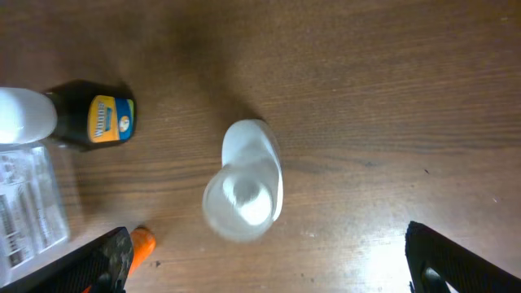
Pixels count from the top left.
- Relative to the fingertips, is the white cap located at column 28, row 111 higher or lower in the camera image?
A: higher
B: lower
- A: higher
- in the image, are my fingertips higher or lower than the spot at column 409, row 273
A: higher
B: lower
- A: higher
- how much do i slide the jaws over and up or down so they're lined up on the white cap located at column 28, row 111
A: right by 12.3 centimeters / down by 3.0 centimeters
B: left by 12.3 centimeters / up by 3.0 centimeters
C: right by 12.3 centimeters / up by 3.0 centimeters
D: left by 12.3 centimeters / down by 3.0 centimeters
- B: left by 12.3 centimeters / up by 3.0 centimeters
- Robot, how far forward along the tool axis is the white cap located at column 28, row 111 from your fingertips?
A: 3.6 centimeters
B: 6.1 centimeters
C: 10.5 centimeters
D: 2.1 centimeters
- B: 6.1 centimeters
